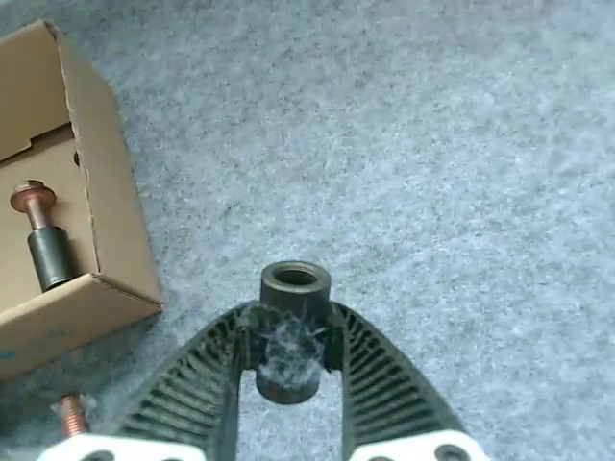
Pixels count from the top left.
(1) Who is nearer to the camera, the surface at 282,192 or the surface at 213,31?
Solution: The surface at 282,192.
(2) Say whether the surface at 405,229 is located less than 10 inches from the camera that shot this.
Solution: Yes.
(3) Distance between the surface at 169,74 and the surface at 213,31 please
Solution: Around 1.6 inches.
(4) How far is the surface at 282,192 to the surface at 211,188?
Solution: Around 1.5 inches.
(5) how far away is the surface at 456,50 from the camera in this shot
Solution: Around 9.1 inches.
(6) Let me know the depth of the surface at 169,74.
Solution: Around 10.5 inches.
